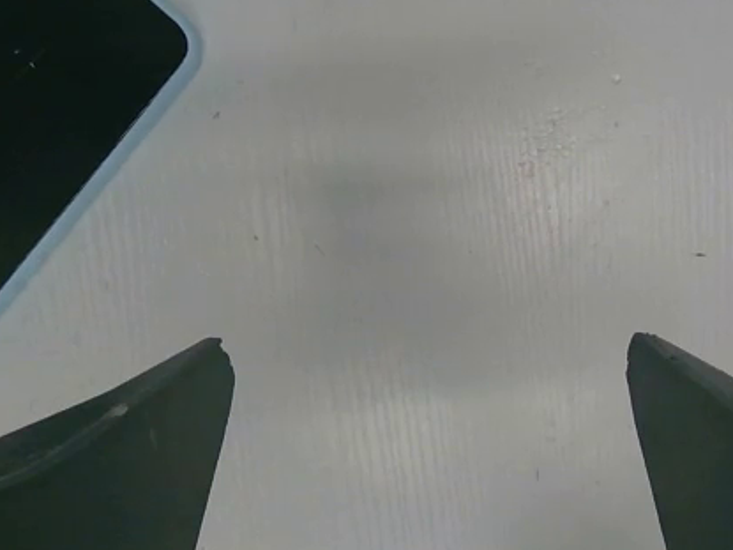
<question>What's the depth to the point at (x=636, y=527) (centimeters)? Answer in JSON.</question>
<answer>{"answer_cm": 30.8}</answer>
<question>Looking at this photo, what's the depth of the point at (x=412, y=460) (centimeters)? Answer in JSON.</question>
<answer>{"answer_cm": 30.6}</answer>
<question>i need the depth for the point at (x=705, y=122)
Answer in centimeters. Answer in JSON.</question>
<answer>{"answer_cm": 28.0}</answer>
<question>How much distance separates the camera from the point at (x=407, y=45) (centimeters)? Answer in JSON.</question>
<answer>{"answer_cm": 28.0}</answer>
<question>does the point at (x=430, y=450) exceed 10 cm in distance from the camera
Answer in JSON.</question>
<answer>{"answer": true}</answer>
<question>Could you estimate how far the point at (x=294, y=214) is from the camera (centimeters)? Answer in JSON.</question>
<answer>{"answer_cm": 29.1}</answer>
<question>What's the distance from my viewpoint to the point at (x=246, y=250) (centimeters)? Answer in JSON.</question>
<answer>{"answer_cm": 29.4}</answer>
